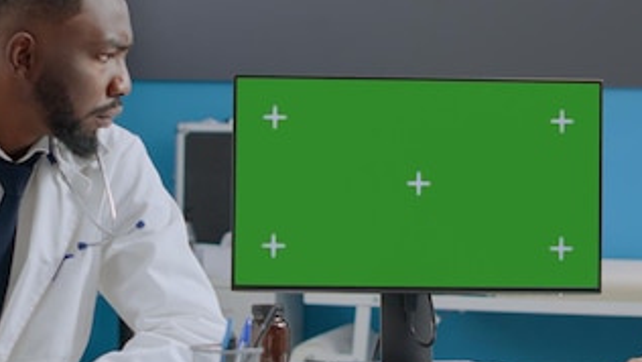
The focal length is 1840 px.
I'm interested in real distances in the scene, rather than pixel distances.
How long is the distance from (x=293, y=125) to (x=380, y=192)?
16 cm

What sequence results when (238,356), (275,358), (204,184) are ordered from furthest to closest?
(204,184) → (275,358) → (238,356)

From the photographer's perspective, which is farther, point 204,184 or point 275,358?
point 204,184

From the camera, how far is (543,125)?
274 cm

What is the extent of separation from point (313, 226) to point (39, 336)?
1.58 ft

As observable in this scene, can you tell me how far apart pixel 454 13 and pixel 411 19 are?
0.37ft

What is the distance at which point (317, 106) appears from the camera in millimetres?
2724

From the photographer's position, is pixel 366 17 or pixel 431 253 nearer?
pixel 431 253

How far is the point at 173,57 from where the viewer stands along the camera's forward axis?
4830mm

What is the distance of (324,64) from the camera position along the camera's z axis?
15.7ft

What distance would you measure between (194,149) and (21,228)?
2048 mm

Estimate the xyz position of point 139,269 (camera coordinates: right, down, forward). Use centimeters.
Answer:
(-25, 12, 255)

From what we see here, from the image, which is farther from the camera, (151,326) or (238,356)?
(151,326)

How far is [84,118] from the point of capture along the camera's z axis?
2471mm

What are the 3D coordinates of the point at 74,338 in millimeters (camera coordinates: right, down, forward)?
(-335, 214, 2497)

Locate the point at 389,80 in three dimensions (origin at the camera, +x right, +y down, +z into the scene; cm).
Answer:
(10, -15, 273)

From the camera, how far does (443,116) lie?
8.98 ft

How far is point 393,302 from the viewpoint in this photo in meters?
2.74

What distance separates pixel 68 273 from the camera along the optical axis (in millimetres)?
2489

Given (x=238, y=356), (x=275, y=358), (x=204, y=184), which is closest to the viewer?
(x=238, y=356)

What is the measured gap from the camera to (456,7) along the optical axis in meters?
4.71

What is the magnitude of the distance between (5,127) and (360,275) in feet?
1.92

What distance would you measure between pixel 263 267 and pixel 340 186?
17cm
